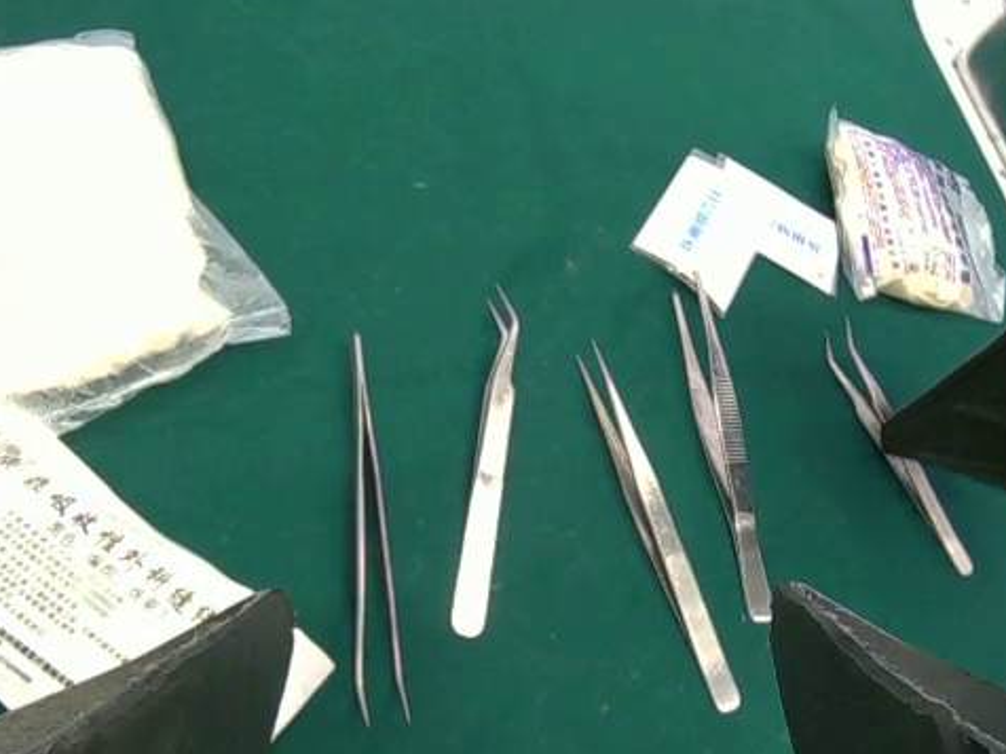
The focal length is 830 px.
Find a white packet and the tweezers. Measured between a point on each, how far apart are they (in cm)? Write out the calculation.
White packet: pixel (64, 277), depth ≈ 21.9 cm
Tweezers: pixel (651, 514), depth ≈ 28.3 cm
Offset in the image plane ≈ 17.7 cm
Depth offset = 28.3 - 21.9 = 6.4 cm
Distance = √(offset in the image plane² + depth offset²) = √(17.7² + 6.4²) = 18.8 cm
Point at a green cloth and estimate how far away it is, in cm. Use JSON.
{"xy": [421, 129], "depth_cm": 31.5}
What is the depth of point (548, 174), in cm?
33.4
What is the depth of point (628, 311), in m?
0.321
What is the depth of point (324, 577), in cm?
23.3
